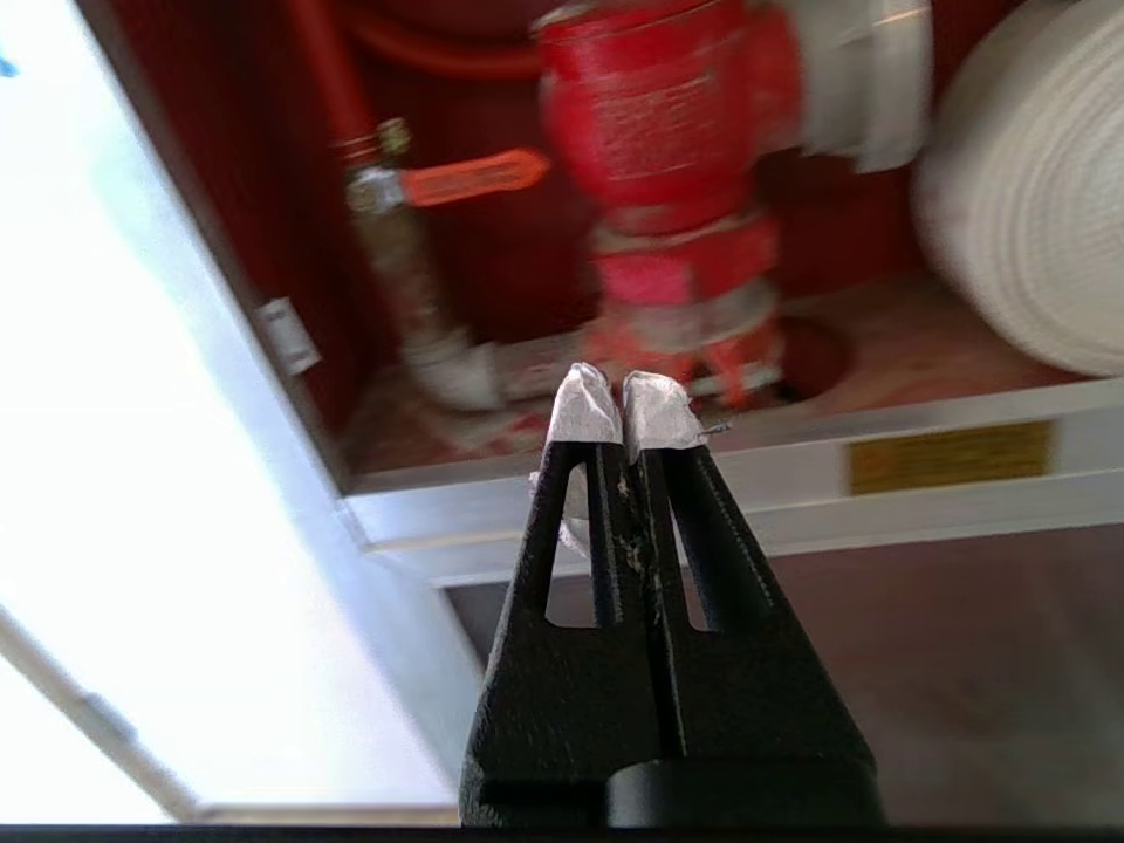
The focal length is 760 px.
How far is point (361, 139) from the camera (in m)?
0.39
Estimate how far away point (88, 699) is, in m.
1.04
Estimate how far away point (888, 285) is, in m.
0.48
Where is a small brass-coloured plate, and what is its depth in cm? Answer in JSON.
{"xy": [980, 454], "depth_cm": 35.6}
